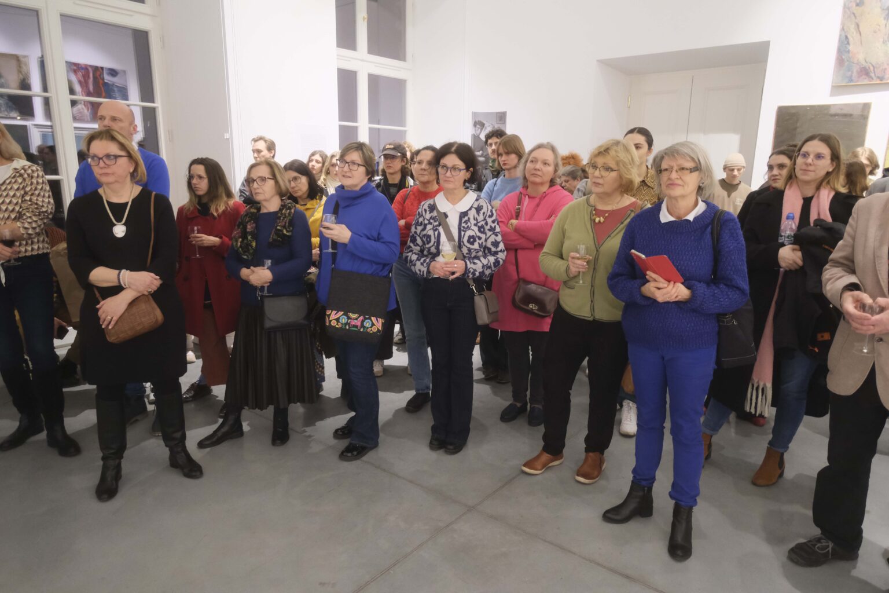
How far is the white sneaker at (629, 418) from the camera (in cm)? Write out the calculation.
Edge pixels: (630, 400), (627, 437)
Actual size across the view ≈ 22.7 cm
Apparent size = √((630 - 627)² + (437 - 400)²) = 37 px
Focal length ≈ 590 px
Distance = focal length × actual size / apparent size = 590 × 22.7 / 37 = 362.0 cm
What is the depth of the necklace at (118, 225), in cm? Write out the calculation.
Edge pixels: (98, 189), (122, 237)
Actual size across the view ≈ 24.1 cm
Apparent size = √((122 - 98)² + (237 - 189)²) = 54 px
Distance = focal length × actual size / apparent size = 590 × 24.1 / 54 = 263.3 cm
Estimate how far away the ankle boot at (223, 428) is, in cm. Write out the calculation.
Edge pixels: (237, 406), (203, 449)
Actual size across the view ≈ 30.8 cm
Apparent size = √((237 - 203)² + (449 - 406)²) = 55 px
Distance = focal length × actual size / apparent size = 590 × 30.8 / 55 = 330.4 cm
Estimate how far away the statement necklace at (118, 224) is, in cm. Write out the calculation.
Edge pixels: (99, 189), (122, 237)
Actual size across the view ≈ 24.1 cm
Apparent size = √((122 - 99)² + (237 - 189)²) = 53 px
Distance = focal length × actual size / apparent size = 590 × 24.1 / 53 = 268.3 cm
